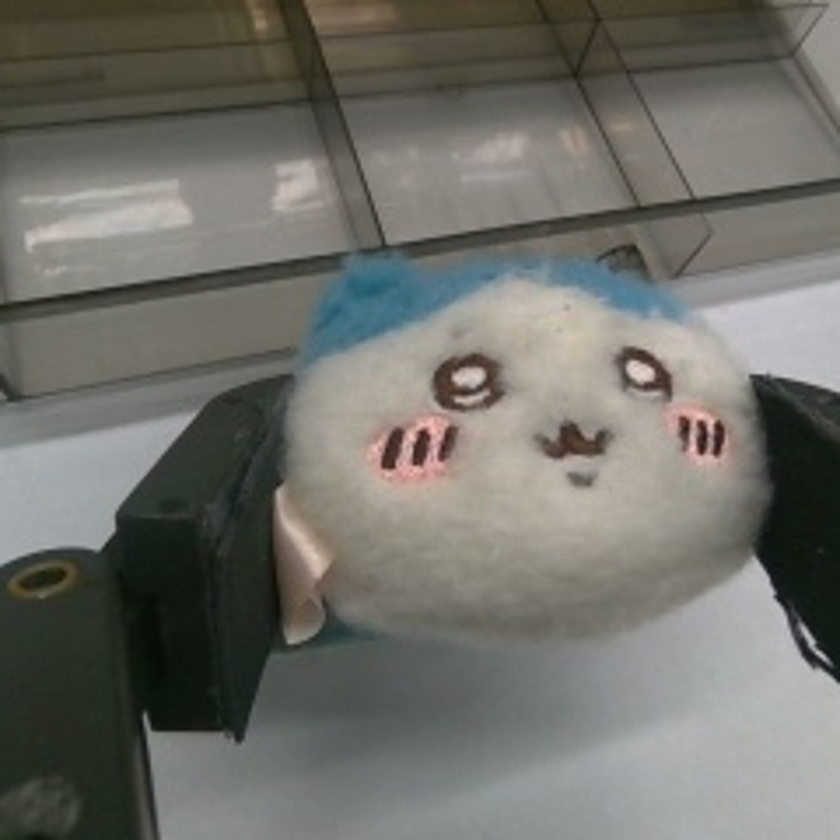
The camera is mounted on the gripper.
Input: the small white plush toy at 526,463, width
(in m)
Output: ~0.052 m
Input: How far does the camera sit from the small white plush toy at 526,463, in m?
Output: ~0.073 m
